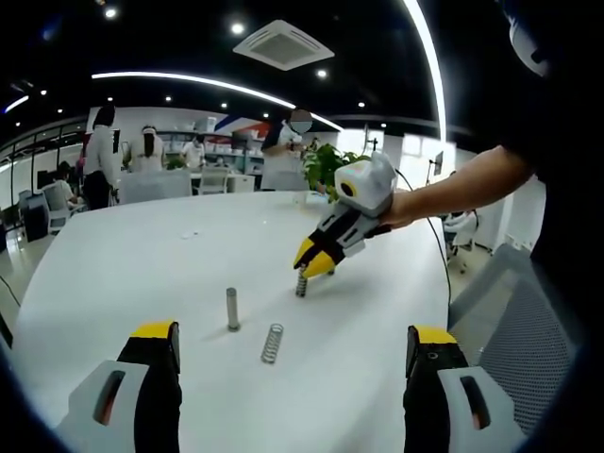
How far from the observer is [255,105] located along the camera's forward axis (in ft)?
14.885

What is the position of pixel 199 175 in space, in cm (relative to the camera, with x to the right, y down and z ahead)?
(-159.8, -94.5, 282.8)

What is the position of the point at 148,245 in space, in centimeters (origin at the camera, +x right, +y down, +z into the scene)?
(-35.7, 2.8, 37.5)

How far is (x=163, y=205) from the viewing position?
76.2 centimetres

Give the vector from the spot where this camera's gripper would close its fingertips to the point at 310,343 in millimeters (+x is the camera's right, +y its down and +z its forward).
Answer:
(10, 69, 93)

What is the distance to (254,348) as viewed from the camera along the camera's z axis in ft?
0.623

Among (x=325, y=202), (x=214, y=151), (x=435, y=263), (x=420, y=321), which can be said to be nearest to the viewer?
(x=420, y=321)

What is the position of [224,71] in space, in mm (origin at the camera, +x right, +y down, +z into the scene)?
(-1495, -3245, 2781)

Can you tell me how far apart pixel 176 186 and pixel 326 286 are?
1139 millimetres

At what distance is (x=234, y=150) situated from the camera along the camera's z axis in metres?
3.949

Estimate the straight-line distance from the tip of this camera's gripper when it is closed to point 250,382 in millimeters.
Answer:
101

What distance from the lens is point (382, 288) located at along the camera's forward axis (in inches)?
13.33

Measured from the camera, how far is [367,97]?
3555 millimetres

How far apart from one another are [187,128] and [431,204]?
17.149 feet

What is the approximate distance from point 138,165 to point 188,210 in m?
1.591

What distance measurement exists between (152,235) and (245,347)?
0.432 m

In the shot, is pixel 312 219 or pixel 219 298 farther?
pixel 312 219

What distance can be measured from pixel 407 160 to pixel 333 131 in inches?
91.68

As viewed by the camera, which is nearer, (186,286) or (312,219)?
(186,286)

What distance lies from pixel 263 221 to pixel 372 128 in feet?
17.719

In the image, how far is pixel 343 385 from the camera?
0.152 metres

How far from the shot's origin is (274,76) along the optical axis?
3195 millimetres

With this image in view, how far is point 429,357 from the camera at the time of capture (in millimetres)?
63

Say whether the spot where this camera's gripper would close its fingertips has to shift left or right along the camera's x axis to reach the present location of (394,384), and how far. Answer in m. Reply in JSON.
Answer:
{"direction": "right", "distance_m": 0.096}

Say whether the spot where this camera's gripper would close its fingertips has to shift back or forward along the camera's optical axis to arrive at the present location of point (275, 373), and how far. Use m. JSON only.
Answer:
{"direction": "forward", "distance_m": 0.047}

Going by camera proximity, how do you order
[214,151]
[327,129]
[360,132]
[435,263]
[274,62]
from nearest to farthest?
1. [435,263]
2. [274,62]
3. [214,151]
4. [360,132]
5. [327,129]

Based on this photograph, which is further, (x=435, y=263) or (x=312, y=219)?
(x=312, y=219)
